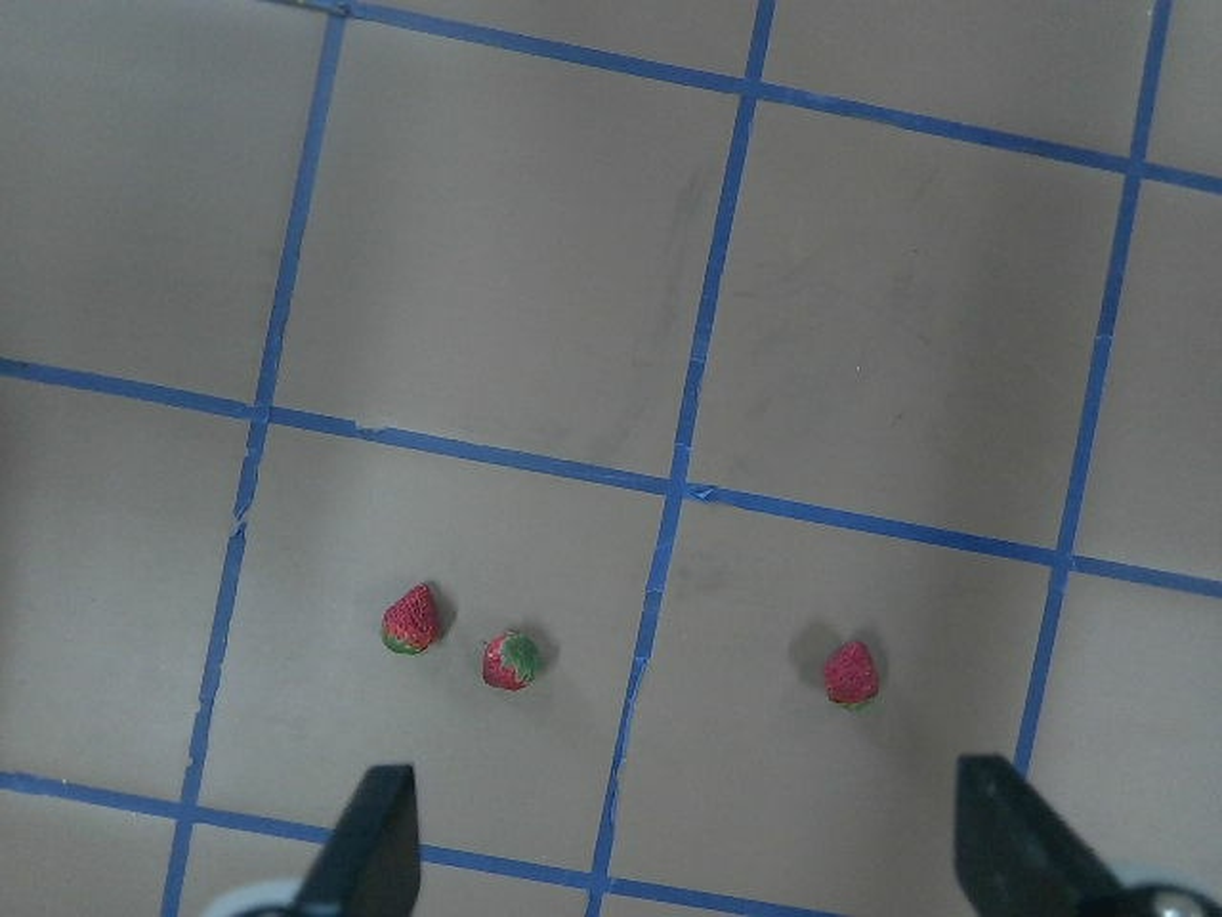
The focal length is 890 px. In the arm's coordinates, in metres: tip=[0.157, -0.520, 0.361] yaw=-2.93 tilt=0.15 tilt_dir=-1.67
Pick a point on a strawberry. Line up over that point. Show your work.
Strawberry: at (409, 621)
Spot straight below the gripper: (613, 585)
Offset right in the picture ~ -0.116 m
Offset up in the picture ~ -0.016 m
Picture right, in the arm's axes = (cos(yaw), sin(yaw)) = (cos(-2.93), sin(-2.93)) = (-0.978, -0.210)
Picture up, in the arm's axes = (-sin(yaw), cos(yaw)) = (0.210, -0.978)
Move = offset right * picture right + offset up * picture up = -0.116 * (-0.978, -0.210) + (-0.016) * (0.210, -0.978) = (0.110, 0.040) m
Target = tip + move = (0.157, -0.520) + (0.110, 0.040) = (0.267, -0.480) m
Length of the move = sqrt(0.110**2 + 0.040**2) = 0.117 m
Already lined up (within 0.02 m)? 0.117 >= 0.02, so no
